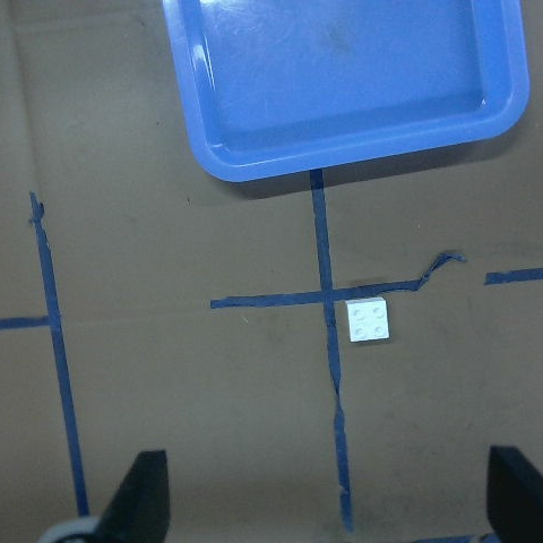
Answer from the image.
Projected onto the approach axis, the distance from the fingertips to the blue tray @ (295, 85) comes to 29.0cm.
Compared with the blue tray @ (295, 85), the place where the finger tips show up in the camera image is lower.
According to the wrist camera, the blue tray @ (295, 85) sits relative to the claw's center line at 18.6cm up.
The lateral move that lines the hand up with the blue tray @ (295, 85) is 0.5cm to the left.
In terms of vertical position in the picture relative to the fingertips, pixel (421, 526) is further down.
